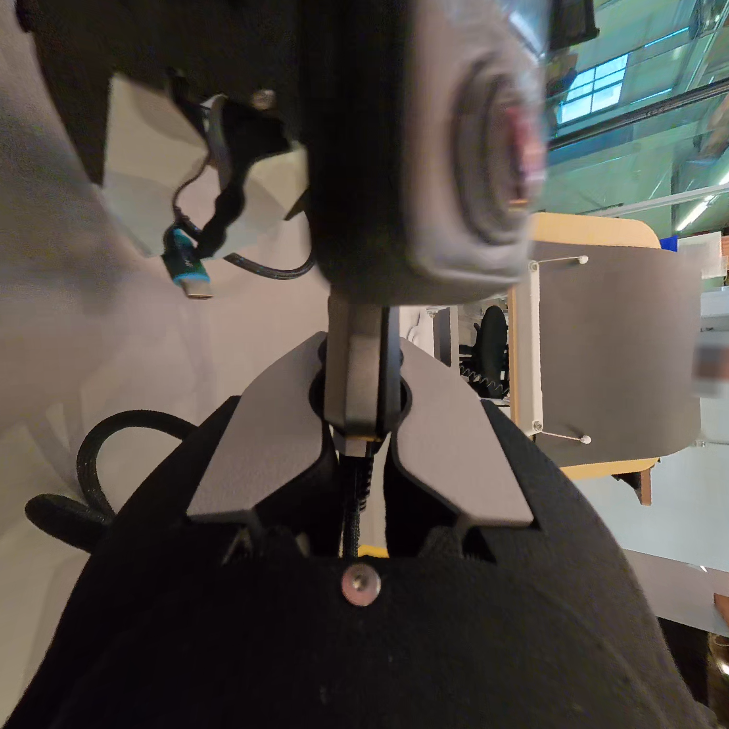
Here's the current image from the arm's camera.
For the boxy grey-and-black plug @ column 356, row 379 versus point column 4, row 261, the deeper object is point column 4, row 261.
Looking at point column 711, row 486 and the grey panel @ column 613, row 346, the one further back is point column 711, row 486.
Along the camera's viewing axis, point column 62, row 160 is 6.1 inches out.
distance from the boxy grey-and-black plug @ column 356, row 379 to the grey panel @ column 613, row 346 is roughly 19.2 inches
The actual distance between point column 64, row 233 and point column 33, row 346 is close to 2.3 inches.
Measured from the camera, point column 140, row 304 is 7.2 inches away.
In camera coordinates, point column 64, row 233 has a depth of 6.1 inches.
